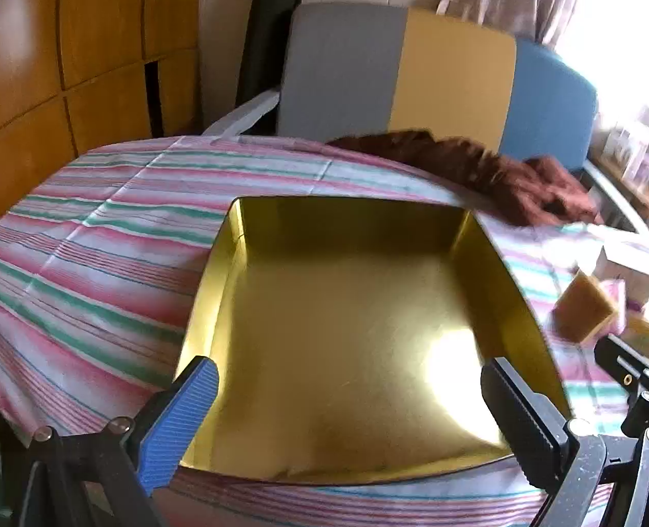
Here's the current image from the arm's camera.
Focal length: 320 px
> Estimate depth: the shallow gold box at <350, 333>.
around 27.5 cm
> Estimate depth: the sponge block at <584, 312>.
around 26.1 cm
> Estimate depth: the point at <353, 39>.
around 82.1 cm
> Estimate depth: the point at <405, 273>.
around 33.4 cm
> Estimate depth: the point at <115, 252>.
around 33.7 cm
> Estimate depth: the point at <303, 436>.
around 20.5 cm
